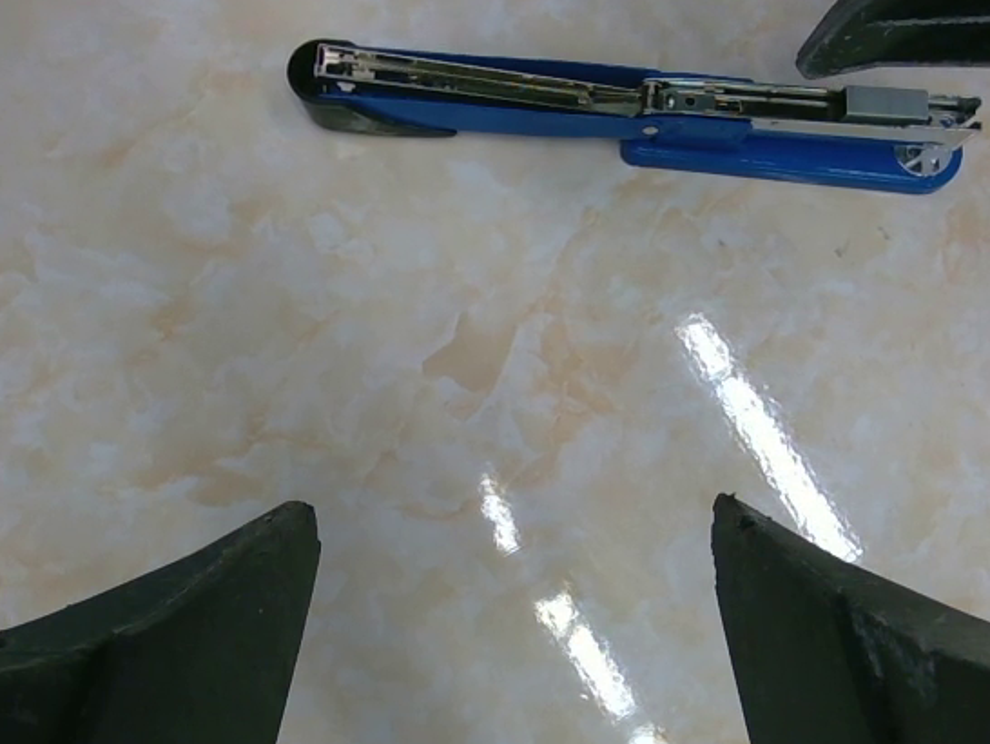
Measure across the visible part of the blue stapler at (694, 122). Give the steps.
Actual size ~ 27.6 cm
Endpoints: (294, 89), (960, 145)
Size in pixels = sqrt((960 - 294)**2 + (145 - 89)**2) = 668 px
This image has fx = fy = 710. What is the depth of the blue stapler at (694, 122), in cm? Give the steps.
Distance = focal length * actual size / size in pixels = 710 * 27.6 / 668 = 29.3 cm
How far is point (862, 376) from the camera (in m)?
0.308
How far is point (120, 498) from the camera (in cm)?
27.9
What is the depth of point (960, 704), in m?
0.064
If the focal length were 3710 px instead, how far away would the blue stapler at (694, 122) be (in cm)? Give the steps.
Distance = focal length * actual size / size in pixels = 3710 * 27.6 / 668 = 153.3 cm
